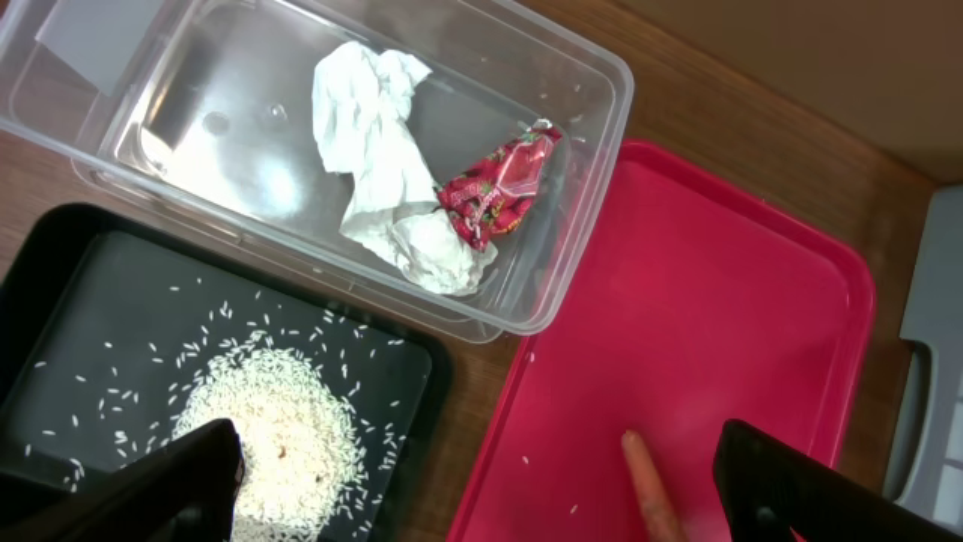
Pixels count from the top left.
Which is farther from the tips of the gripper's fingers, the white tissue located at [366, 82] or the red tray located at [707, 331]?
Answer: The red tray
Which horizontal direction in the frame leads the red wrapper to the red tray located at [707, 331]?
Answer: Right
Picture-wise, does getting the red wrapper to the red tray located at [707, 331] require moving it down or up?
Answer: Down
